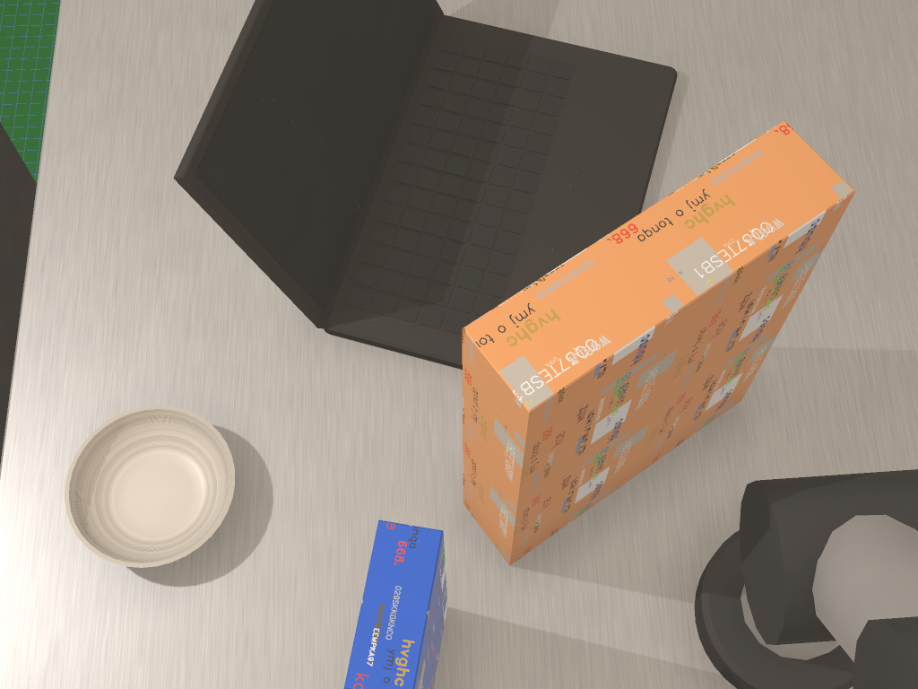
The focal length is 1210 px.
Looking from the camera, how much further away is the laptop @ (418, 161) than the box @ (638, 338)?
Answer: 14.5 inches
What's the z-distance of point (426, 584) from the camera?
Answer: 25.4 inches
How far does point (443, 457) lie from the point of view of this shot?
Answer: 34.3 inches
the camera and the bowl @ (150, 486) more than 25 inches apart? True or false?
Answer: True
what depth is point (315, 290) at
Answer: 34.9 inches
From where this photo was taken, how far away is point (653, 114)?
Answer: 38.6 inches
